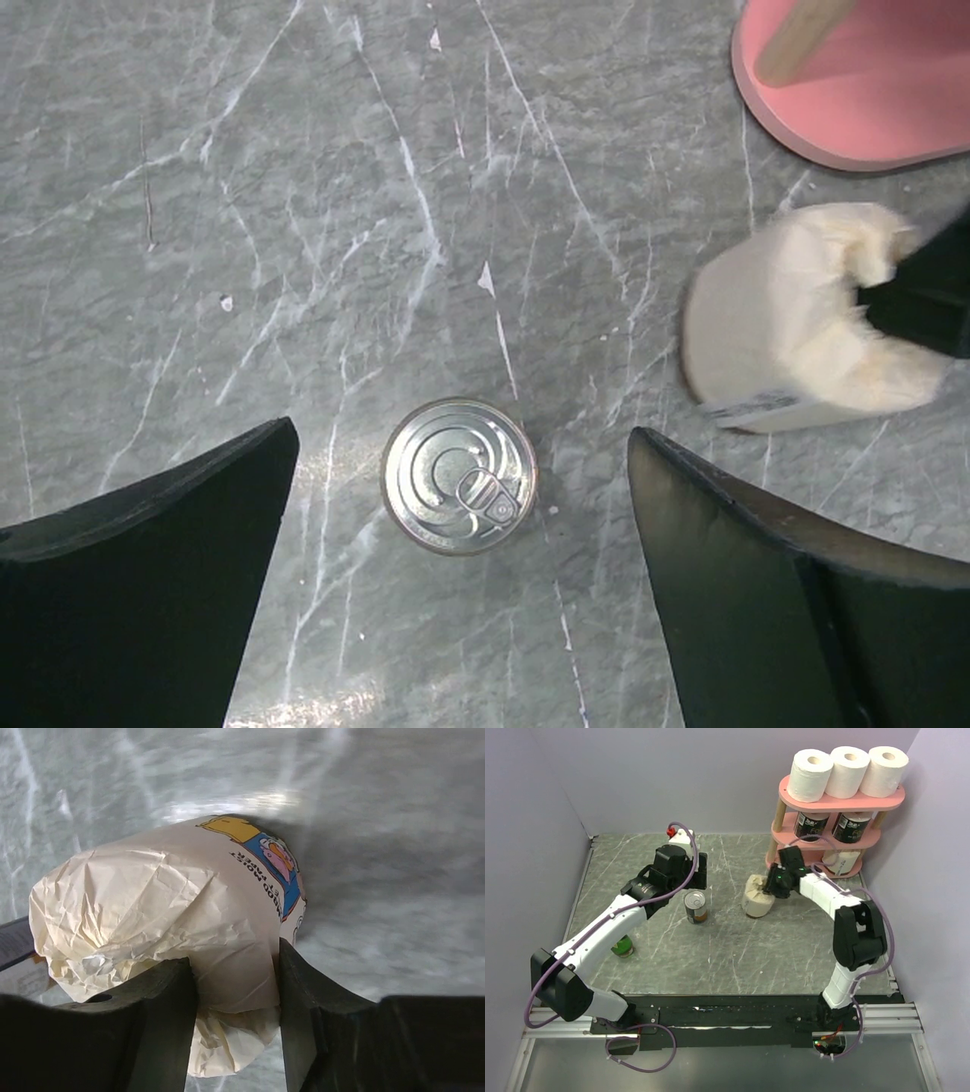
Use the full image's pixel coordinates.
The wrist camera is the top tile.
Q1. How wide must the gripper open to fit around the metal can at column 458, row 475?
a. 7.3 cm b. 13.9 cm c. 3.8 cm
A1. a

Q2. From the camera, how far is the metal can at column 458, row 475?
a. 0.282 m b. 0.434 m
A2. a

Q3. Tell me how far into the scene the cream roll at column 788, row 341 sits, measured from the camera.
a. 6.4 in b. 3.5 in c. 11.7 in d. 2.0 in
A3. c

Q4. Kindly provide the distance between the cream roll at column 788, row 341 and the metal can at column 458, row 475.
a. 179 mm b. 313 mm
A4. a

